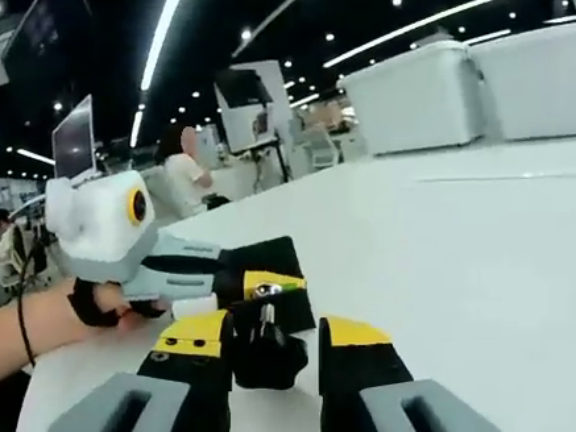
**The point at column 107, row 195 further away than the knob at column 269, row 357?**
Yes

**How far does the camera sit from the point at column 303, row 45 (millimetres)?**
About 4393 millimetres.

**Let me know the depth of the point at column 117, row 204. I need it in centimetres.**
I'd say 15.7 centimetres.

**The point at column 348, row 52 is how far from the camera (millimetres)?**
Approximately 4276 millimetres.

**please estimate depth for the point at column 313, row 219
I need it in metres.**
Looks like 0.413 metres.

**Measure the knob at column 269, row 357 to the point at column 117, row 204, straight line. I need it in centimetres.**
Roughly 13.3 centimetres in a straight line.

